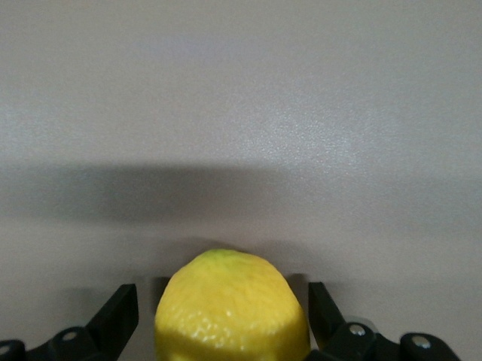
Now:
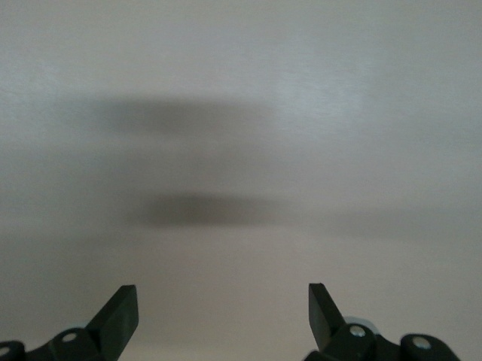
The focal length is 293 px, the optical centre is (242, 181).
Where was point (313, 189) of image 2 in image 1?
[304, 100]
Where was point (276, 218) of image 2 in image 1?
[236, 159]
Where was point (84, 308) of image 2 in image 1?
out of view
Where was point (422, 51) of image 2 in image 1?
out of view
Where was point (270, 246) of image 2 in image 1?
[226, 218]
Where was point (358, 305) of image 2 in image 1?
hidden
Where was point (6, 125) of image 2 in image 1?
out of view
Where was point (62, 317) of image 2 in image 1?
out of view
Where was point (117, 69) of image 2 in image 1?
out of view
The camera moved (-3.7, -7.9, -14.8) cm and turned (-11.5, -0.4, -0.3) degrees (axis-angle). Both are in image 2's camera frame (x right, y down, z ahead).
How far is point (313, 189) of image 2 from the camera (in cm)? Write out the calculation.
Same point in image 1: (304, 100)
Lens distortion: small
With the camera's turn undone = (304, 100) rotated by (11.5, 0.4, 0.3) degrees = (312, 32)
Disparity in y = 32 - 189 = -157 px
Pixels from centre = 32 - 181 = -149 px
Depth = (focal length · move down - pixels from centre · move ahead) / disparity = (293 · (-7.9) - (-149) · (-14.8)) / (-157) = (-2314.7 - 2205.2) / (-157) = -4519.9 / (-157) = 28.8 cm
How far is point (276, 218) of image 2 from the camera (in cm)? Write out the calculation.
Same point in image 1: (236, 159)
Lens distortion: small
With the camera's turn undone = (236, 159) rotated by (11.5, 0.4, 0.3) degrees = (238, 98)
Disparity in y = 98 - 218 = -120 px
Pixels from centre = 98 - 181 = -83 px
Depth = (focal length · move down - pixels from centre · move ahead) / disparity = (293 · (-7.9) - (-83) · (-14.8)) / (-120) = (-2314.7 - 1228.4) / (-120) = -3543.1 / (-120) = 29.5 cm
